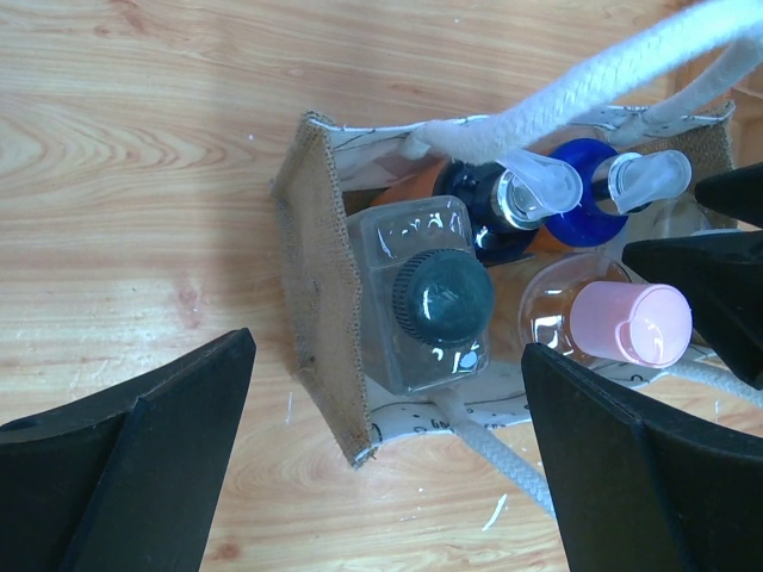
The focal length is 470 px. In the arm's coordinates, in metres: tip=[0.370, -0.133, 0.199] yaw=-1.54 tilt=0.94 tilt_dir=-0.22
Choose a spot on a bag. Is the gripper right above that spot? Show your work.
Bag: at (332, 149)
Spot straight below the gripper: (360, 339)
Gap right in the image ≈ -0.015 m
Gap up in the image ≈ 0.070 m
Image right, in the arm's axes = (cos(yaw), sin(yaw)) = (cos(-1.54), sin(-1.54)) = (0.031, -1.000)
Image up, in the arm's axes = (-sin(yaw), cos(yaw)) = (1.000, 0.031)
Move = gap right × image right + gap up × image up = -0.015 × (0.031, -1.000) + 0.070 × (1.000, 0.031) = (0.070, 0.017) m
Target = tip + move = (0.370, -0.133) + (0.070, 0.017) = (0.440, -0.116) m
Distance to move = √(0.070² + 0.017²) = 0.072 m
Lined up (within 0.02 m)? 0.072 ≥ 0.02, so no
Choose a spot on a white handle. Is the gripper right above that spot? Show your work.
White handle: at (706, 26)
Spot straight below the gripper: (360, 339)
Gap right in the image ≈ 0.050 m
Gap up in the image ≈ 0.077 m
Image right, in the arm's axes = (cos(yaw), sin(yaw)) = (cos(-1.54), sin(-1.54)) = (0.031, -1.000)
Image up, in the arm's axes = (-sin(yaw), cos(yaw)) = (1.000, 0.031)
Move = gap right × image right + gap up × image up = 0.050 × (0.031, -1.000) + 0.077 × (1.000, 0.031) = (0.079, -0.048) m
Target = tip + move = (0.370, -0.133) + (0.079, -0.048) = (0.449, -0.181) m
Distance to move = √(0.079² + (-0.048)²) = 0.092 m
Lined up (within 0.02 m)? 0.092 ≥ 0.02, so no
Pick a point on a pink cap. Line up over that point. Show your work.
Pink cap: at (621, 321)
Spot straight below the gripper: (360, 339)
Gap right in the image ≈ 0.082 m
Gap up in the image ≈ 0.010 m
Image right, in the arm's axes = (cos(yaw), sin(yaw)) = (cos(-1.54), sin(-1.54)) = (0.031, -1.000)
Image up, in the arm's axes = (-sin(yaw), cos(yaw)) = (1.000, 0.031)
Move = gap right × image right + gap up × image up = 0.082 × (0.031, -1.000) + 0.010 × (1.000, 0.031) = (0.013, -0.082) m
Target = tip + move = (0.370, -0.133) + (0.013, -0.082) = (0.383, -0.215) m
Distance to move = √(0.013² + (-0.082)²) = 0.083 m
Lined up before the move (within 0.02 m)? 0.083 ≥ 0.02, so no
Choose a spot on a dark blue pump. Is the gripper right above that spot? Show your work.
Dark blue pump: at (581, 227)
Spot straight below the gripper: (360, 339)
Gap right in the image ≈ 0.115 m
Gap up in the image ≈ 0.054 m
Image right, in the arm's axes = (cos(yaw), sin(yaw)) = (cos(-1.54), sin(-1.54)) = (0.031, -1.000)
Image up, in the arm's axes = (-sin(yaw), cos(yaw)) = (1.000, 0.031)
Move = gap right × image right + gap up × image up = 0.115 × (0.031, -1.000) + 0.054 × (1.000, 0.031) = (0.058, -0.113) m
Target = tip + move = (0.370, -0.133) + (0.058, -0.113) = (0.428, -0.246) m
Distance to move = √(0.058² + (-0.113)²) = 0.127 m
Lined up (within 0.02 m)? 0.127 ≥ 0.02, so no
